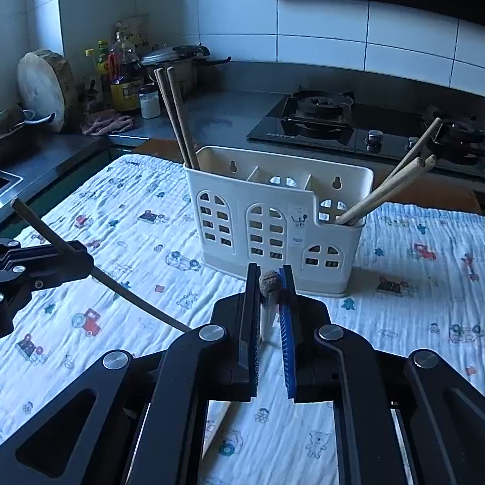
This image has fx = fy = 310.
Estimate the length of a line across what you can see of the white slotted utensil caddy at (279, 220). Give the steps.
True span ≈ 18.1 cm
Edges: (194, 207), (359, 233)
Span in pixels = √((359 - 194)² + (233 - 207)²) = 167 px
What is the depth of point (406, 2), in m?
0.78
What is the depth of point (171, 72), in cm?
26.3
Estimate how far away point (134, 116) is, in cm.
94.2
